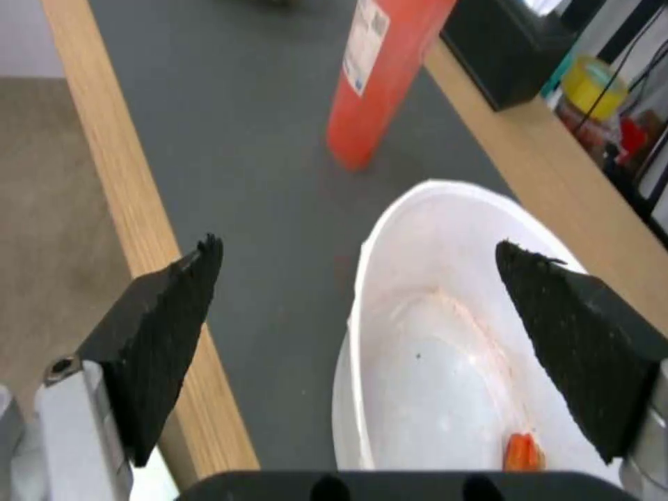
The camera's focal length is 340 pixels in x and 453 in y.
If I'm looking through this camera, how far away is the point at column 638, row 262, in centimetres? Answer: The point at column 638, row 262 is at a depth of 48.5 cm.
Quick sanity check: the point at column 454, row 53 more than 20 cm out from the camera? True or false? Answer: True
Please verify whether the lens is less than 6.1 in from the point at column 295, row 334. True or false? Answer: False
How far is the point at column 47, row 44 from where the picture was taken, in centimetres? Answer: Measured from the camera, the point at column 47, row 44 is 102.4 cm away.
